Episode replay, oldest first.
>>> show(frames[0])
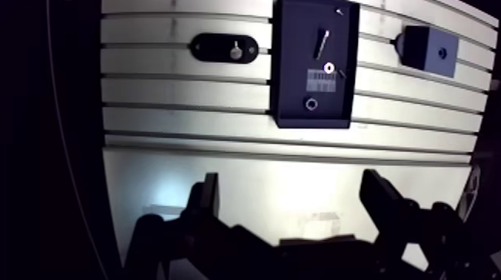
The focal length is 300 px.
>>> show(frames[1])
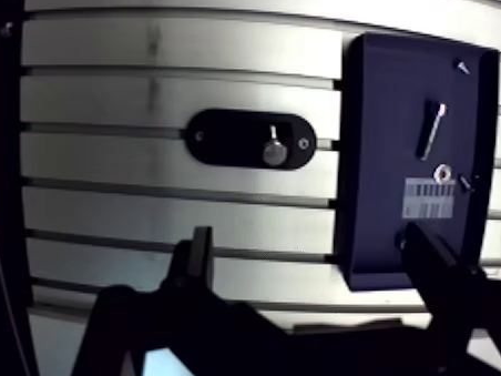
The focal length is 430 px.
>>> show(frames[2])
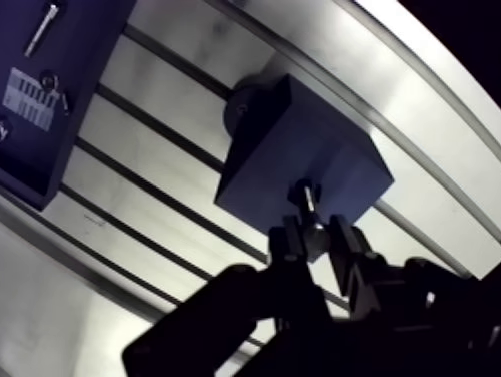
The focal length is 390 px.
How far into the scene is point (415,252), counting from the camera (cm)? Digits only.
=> 31.5
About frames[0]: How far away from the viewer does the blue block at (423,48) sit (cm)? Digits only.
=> 40.8
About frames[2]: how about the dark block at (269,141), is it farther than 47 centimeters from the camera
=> nope
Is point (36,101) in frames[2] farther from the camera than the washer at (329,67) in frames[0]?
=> nope
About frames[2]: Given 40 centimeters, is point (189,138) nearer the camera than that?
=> yep
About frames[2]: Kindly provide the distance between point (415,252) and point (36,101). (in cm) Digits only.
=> 34.1
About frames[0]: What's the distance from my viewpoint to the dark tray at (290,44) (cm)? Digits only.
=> 44.2
